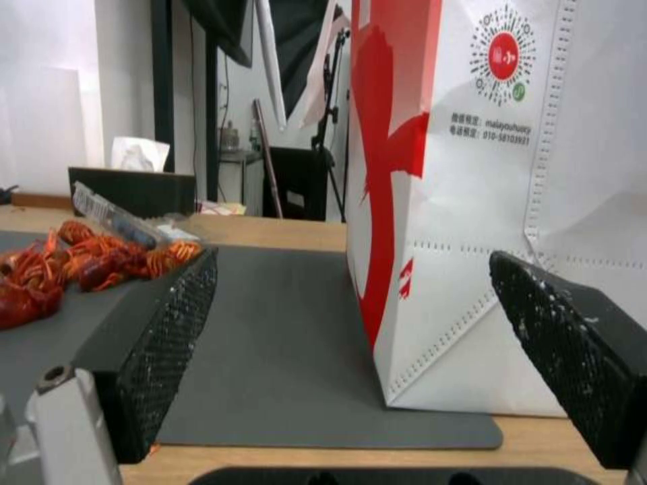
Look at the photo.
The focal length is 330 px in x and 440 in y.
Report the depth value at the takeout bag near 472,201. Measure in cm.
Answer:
Roughly 21.2 cm from the viewpoint.
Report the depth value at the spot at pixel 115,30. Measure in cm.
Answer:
Roughly 80.2 cm from the viewpoint.
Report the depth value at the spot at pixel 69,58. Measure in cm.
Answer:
Roughly 74.5 cm from the viewpoint.
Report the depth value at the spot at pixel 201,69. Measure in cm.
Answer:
Roughly 123.9 cm from the viewpoint.
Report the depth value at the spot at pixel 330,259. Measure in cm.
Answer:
Roughly 57.1 cm from the viewpoint.
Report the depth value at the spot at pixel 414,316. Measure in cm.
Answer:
Roughly 22.3 cm from the viewpoint.
